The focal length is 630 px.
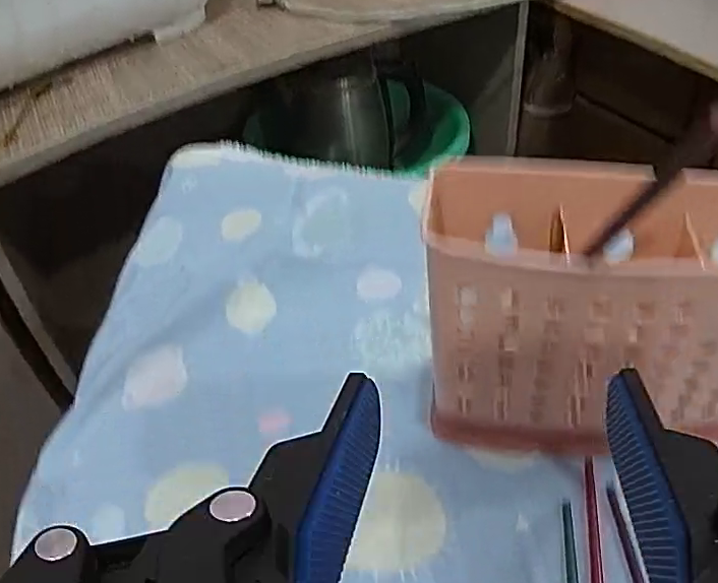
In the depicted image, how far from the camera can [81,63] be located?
2.030 feet

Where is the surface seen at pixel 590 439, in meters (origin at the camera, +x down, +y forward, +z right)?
(0.083, 0.318, 0.122)

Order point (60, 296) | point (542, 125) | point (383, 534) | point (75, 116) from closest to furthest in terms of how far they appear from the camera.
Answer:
point (383, 534), point (75, 116), point (60, 296), point (542, 125)

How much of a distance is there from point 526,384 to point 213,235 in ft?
0.891

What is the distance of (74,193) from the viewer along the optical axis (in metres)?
0.890

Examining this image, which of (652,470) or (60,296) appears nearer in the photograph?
(652,470)

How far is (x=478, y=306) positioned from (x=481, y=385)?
0.058 meters

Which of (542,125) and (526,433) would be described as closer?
(526,433)

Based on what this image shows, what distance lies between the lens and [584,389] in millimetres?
290

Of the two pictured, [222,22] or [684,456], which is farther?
[222,22]

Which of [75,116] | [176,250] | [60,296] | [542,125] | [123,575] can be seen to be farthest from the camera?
[542,125]

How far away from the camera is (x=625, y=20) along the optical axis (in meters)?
0.696

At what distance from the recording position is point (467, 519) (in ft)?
1.013

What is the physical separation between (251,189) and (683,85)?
0.645 m

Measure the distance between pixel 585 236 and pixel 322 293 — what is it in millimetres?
191

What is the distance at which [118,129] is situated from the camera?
0.535 meters

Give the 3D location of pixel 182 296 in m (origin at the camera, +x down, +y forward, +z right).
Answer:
(0.005, 0.432, -0.125)

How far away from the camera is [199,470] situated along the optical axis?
340mm

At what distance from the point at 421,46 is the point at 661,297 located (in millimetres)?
858

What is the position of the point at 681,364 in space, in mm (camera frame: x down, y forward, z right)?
(37, 264, 149)

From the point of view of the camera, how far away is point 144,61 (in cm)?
60.7

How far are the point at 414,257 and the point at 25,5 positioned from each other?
17.89 inches

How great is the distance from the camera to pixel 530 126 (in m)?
1.022
